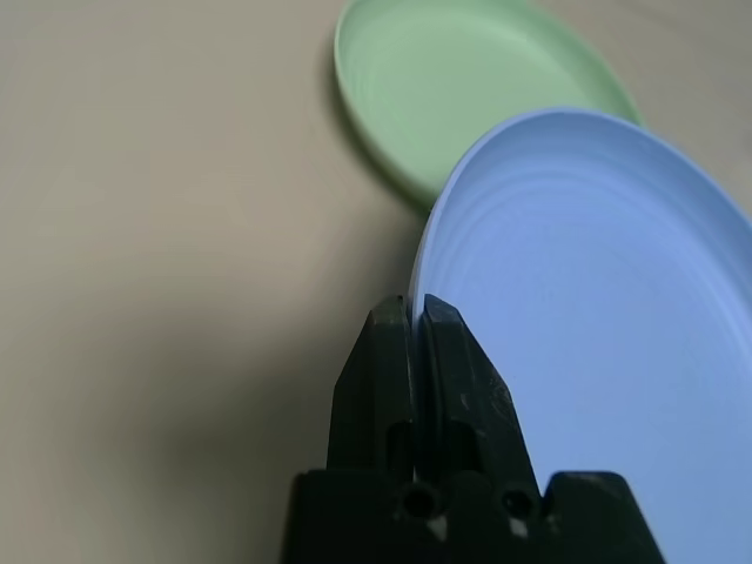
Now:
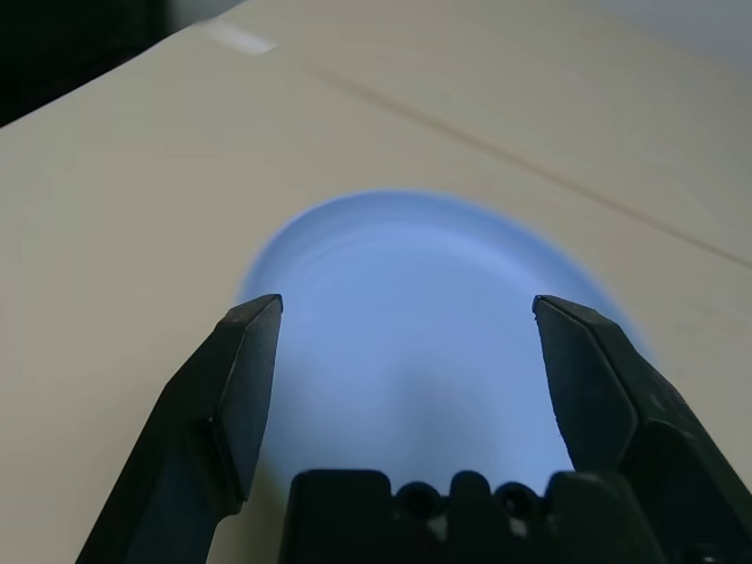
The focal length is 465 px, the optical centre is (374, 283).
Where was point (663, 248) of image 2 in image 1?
[634, 28]
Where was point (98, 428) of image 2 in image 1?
[240, 186]
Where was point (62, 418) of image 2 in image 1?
[209, 181]
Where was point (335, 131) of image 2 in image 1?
out of view
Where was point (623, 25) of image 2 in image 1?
out of view
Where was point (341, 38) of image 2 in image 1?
out of view
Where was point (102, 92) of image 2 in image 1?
out of view
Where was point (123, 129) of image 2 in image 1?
out of view
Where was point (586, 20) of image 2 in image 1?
out of view
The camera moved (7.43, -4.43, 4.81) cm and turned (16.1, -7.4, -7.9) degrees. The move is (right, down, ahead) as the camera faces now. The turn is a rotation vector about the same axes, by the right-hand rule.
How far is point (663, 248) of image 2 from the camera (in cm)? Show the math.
In image 1: (634, 28)
Lens distortion: small
With the camera's turn undone = (634, 28) rotated by (-16.1, 7.4, 7.9) degrees = (713, 205)
Shift in x = 713 − 663 = 50 px
Pixels from centre = 713 − 374 = 339 px
Depth = (focal length × move right − pixels from centre × move ahead) ÷ shift = (465 × 7.43 − 339 × 4.81) ÷ 50 = (3454.95 − 1630.59) ÷ 50 = 1824.36 ÷ 50 = 36.5 cm
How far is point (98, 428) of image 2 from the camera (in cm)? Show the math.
In image 1: (240, 186)
Lens distortion: small
With the camera's turn undone = (240, 186) rotated by (-16.1, 7.4, 7.9) degrees = (310, 306)
Shift in x = 310 − 98 = 212 px
Pixels from centre = 310 − 374 = -64 px
Depth = (focal length × move right − pixels from centre × move ahead) ÷ shift = (465 × 7.43 − (-64) × 4.81) ÷ 212 = (3454.95 − (-307.84)) ÷ 212 = 3762.79 ÷ 212 = 17.7 cm
